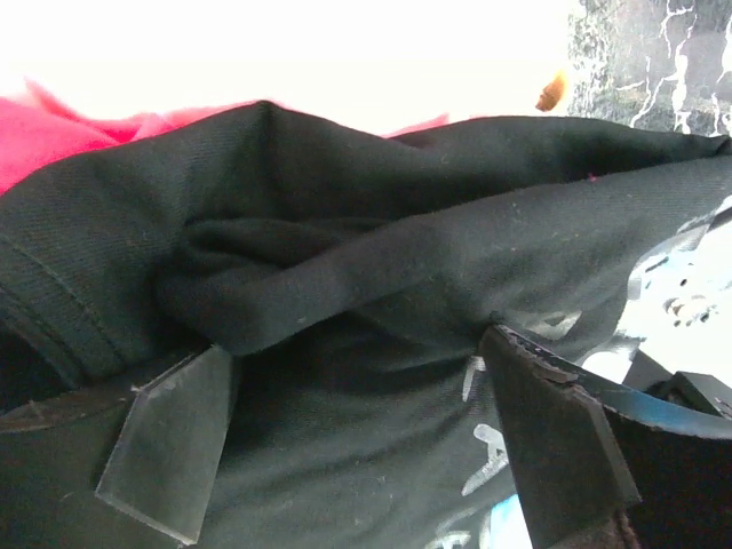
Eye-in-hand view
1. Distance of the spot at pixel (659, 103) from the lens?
Around 9.5 inches.
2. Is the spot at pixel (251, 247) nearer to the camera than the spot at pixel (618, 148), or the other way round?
The spot at pixel (251, 247).
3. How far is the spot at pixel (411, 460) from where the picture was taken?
Around 6.1 inches.
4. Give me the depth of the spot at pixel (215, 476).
Around 5.0 inches.
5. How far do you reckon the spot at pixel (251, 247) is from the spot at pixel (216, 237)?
Around 0.4 inches.
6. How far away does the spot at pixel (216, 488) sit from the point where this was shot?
Around 5.0 inches.
